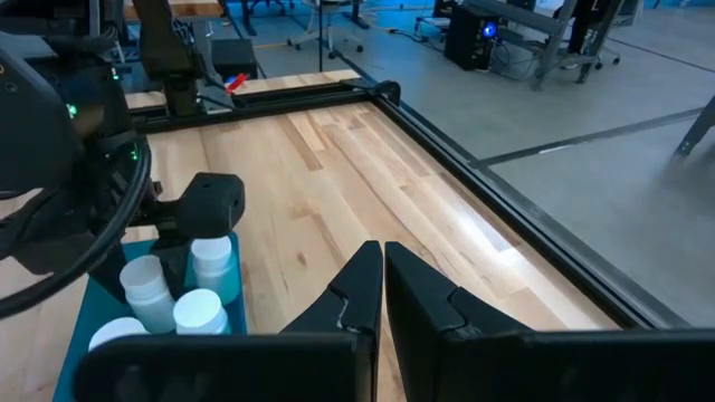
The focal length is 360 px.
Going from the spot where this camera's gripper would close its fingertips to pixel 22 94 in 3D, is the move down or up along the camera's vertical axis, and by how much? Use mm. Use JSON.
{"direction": "up", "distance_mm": 67}

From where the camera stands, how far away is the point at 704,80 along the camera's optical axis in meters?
3.584

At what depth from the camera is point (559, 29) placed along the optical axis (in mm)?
2874

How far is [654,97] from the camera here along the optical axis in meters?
3.187

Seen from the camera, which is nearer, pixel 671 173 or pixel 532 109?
pixel 671 173

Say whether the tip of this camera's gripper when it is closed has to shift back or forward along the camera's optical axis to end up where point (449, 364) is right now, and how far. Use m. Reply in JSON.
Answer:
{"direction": "back", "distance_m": 0.054}

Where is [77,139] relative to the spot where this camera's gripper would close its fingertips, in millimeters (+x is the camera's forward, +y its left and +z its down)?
(81, 157, -50)

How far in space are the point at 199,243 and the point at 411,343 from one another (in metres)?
0.305

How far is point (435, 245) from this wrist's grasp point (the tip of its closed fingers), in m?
0.361

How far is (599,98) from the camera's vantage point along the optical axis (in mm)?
3101

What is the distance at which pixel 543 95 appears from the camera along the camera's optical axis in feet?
10.097

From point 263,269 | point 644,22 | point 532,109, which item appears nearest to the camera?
point 263,269

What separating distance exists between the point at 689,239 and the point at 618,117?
1395mm

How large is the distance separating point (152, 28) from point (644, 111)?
3.636 meters

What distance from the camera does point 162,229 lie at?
29.5cm

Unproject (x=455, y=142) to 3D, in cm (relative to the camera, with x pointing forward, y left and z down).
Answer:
(239.3, -66.4, -37.5)

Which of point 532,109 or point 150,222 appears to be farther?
point 532,109

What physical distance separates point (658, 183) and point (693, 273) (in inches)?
29.47

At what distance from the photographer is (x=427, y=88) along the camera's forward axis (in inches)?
120.21

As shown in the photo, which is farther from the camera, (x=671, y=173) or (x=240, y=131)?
(x=671, y=173)

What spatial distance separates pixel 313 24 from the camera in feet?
14.204

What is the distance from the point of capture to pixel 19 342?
0.330 metres

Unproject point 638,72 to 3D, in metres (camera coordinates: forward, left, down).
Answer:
(3.690, -2.917, -1.306)

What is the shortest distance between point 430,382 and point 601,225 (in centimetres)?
216.3

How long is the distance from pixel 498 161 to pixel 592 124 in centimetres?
107.3

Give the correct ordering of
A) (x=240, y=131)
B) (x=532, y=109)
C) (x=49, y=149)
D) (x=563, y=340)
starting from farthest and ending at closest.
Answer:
(x=532, y=109) > (x=240, y=131) > (x=49, y=149) > (x=563, y=340)

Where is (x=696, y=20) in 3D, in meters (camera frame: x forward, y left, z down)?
(5.118, -4.848, -2.528)
